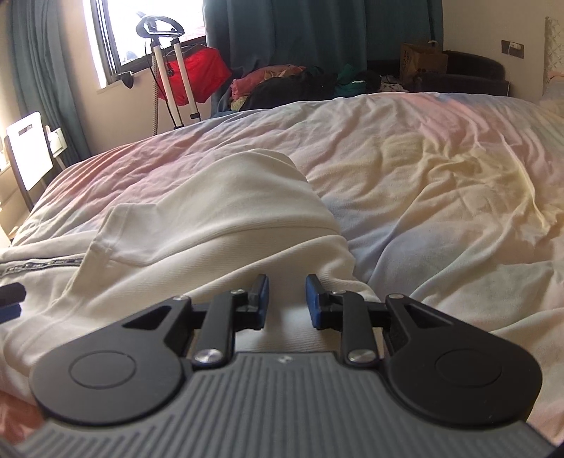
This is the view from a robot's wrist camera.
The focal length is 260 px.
The surface at column 381, row 55 and the surface at column 335, row 12: distance? Round it.
39 cm
Depth-wise, which is further back, the surface at column 381, row 55 or the surface at column 291, row 121?
The surface at column 381, row 55
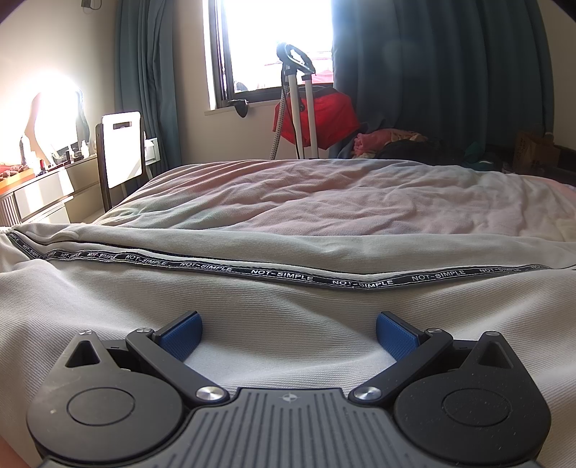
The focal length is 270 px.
The surface at column 466, row 242 and the surface at column 372, row 129: distance? Round it.
128 cm
Depth-wise, which is further back, the surface at column 229, row 133 or the surface at column 372, row 129?
The surface at column 229, row 133
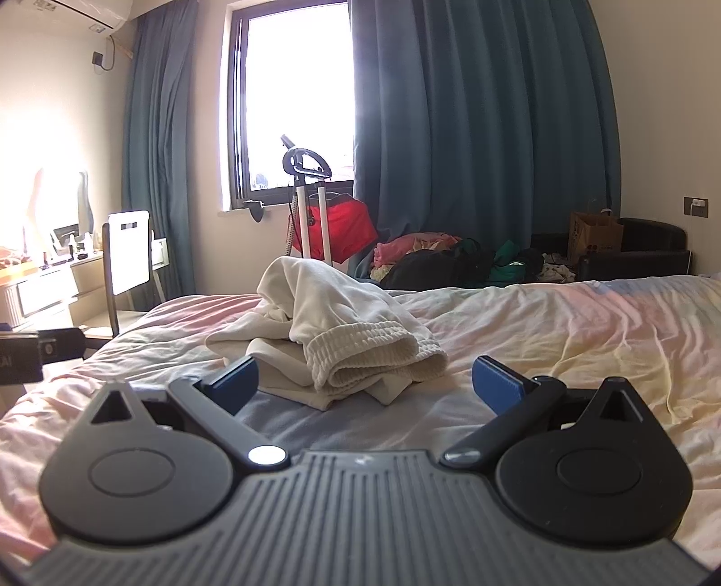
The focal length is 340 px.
The surface at column 340, row 138 and the surface at column 293, row 240: distance? Round it.
76 cm
Depth-wise, which is further back, the surface at column 340, row 138 or the surface at column 311, row 304?
The surface at column 340, row 138
